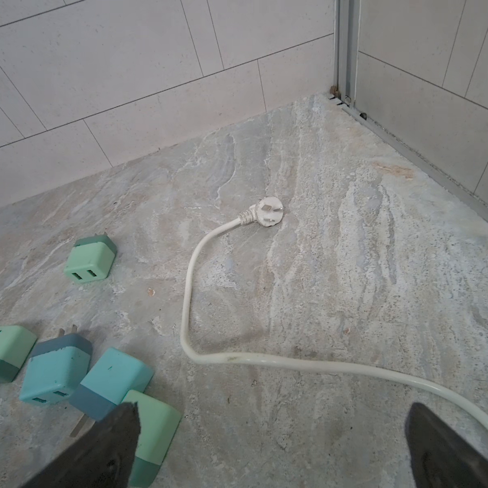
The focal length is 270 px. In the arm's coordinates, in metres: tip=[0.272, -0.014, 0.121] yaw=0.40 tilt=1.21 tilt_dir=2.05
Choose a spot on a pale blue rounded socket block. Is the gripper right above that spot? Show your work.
Pale blue rounded socket block: at (55, 375)
Where the gripper would land: (298, 470)
Offset right in the picture ≈ -0.188 m
Offset up in the picture ≈ 0.063 m
Picture right, in the arm's axes = (cos(yaw), sin(yaw)) = (cos(0.40), sin(0.40)) = (0.921, 0.389)
Picture up, in the arm's axes = (-sin(yaw), cos(yaw)) = (-0.389, 0.921)
Move = offset right × picture right + offset up × picture up = -0.188 × (0.921, 0.389) + 0.063 × (-0.389, 0.921) = (-0.198, -0.015) m
Target = tip + move = (0.272, -0.014) + (-0.198, -0.015) = (0.074, -0.029) m
Distance to move = √((-0.198)² + (-0.015)²) = 0.199 m
Lined up (within 0.02 m)? 0.199 ≥ 0.02, so no
